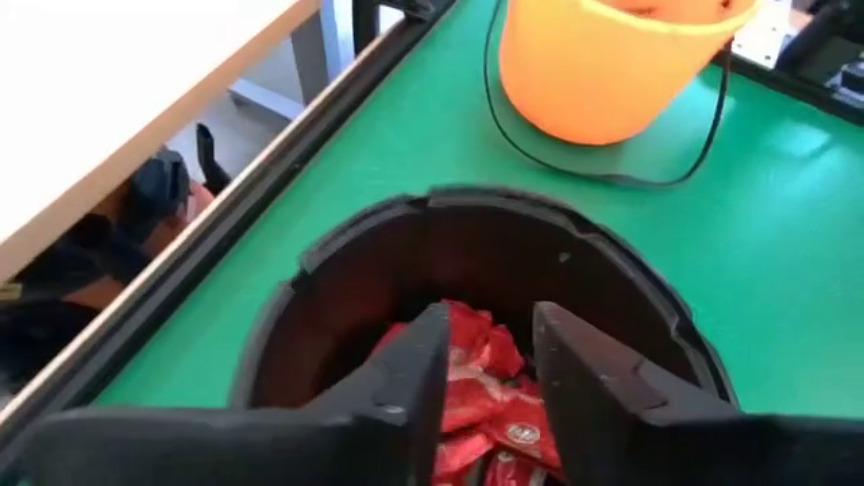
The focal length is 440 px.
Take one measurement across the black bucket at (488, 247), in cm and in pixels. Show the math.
Physical size ≈ 15.9 cm
Edge pixels: (273, 298), (675, 293)
Size in pixels = √((675 - 273)² + (298 - 293)²) = 402 px
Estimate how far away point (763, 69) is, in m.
0.45
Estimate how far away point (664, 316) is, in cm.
17.9
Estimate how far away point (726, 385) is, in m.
0.16
